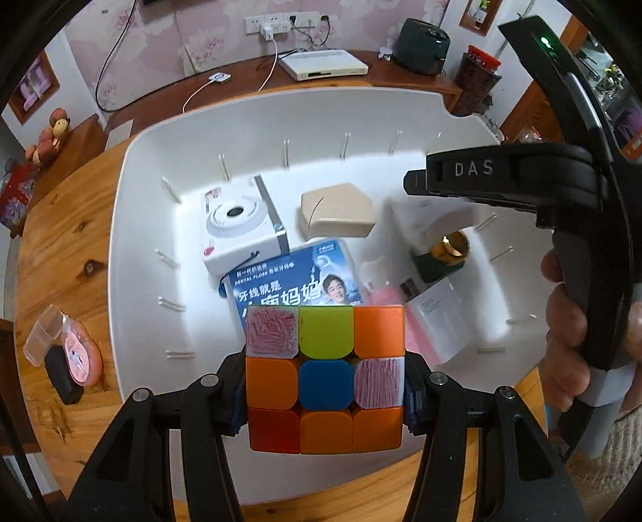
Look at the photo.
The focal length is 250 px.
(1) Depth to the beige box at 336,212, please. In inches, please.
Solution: 7.4 inches.
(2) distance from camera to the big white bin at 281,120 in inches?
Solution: Somewhere near 6.8 inches.
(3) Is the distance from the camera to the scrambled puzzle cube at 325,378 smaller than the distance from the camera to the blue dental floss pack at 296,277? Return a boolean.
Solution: True
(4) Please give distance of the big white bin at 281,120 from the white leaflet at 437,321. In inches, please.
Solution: Roughly 7.8 inches in a straight line.
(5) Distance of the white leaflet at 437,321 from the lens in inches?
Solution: That's 6.4 inches.
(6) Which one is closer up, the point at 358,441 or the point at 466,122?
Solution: That would be the point at 358,441.
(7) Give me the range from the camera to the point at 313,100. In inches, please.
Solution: Approximately 6.5 inches.
